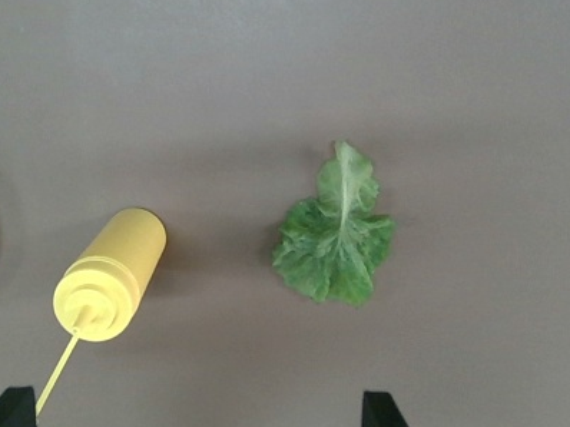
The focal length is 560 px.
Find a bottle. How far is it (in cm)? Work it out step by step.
Position in the image: (113, 275)
Opposite edges: (59, 280), (119, 333)
Span in the image = sqrt((119 - 59)**2 + (333 - 280)**2) = 80 px
True span ~ 6.1 cm
Distance = focal length * true span / span in the image = 560 * 6.1 / 80 = 42.7 cm
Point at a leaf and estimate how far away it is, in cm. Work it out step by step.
Position in the image: (335, 237)
Opposite edges: (307, 296), (372, 166)
Span in the image = sqrt((372 - 307)**2 + (296 - 166)**2) = 145 px
True span ~ 14.9 cm
Distance = focal length * true span / span in the image = 560 * 14.9 / 145 = 57.5 cm
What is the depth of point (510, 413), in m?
0.62
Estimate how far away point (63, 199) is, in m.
0.57
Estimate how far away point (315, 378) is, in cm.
61.9
